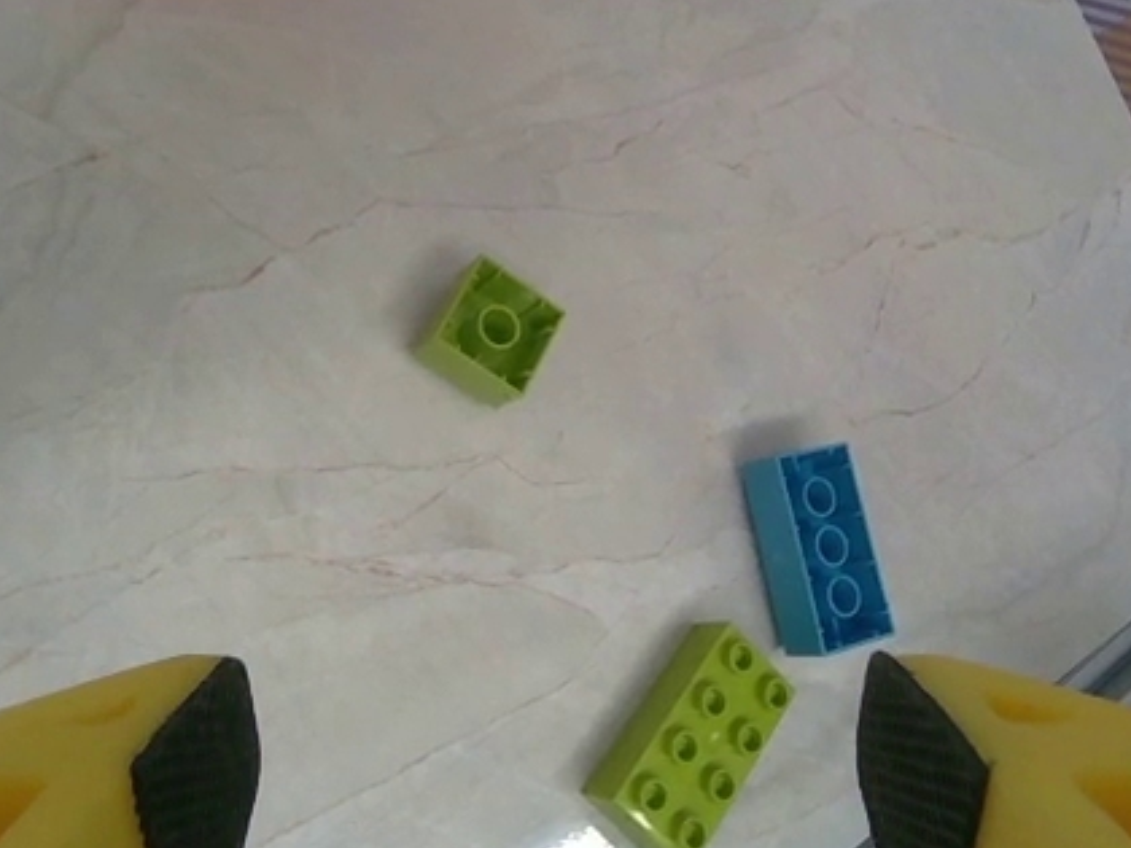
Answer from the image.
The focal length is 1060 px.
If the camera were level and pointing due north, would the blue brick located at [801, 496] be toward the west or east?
east
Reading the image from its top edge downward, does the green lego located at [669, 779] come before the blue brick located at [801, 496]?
no
